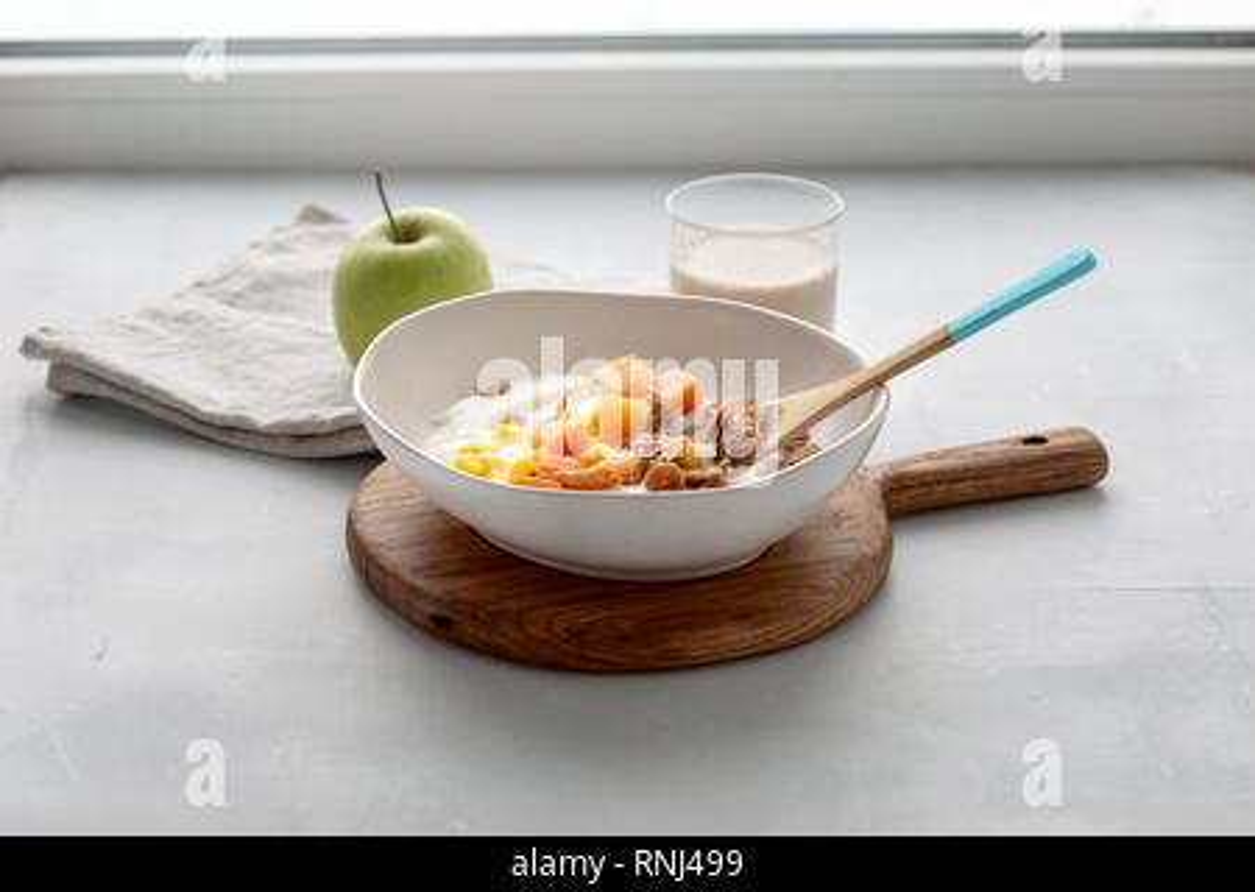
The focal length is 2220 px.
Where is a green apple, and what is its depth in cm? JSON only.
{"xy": [402, 271], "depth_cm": 100.3}
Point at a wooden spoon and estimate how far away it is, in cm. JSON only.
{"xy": [918, 349], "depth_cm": 85.5}
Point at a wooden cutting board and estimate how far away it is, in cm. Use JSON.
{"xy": [693, 609], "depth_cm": 83.5}
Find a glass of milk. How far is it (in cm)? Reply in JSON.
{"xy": [757, 243], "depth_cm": 100.5}
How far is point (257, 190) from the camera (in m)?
1.302
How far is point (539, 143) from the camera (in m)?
1.331
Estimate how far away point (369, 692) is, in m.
0.817
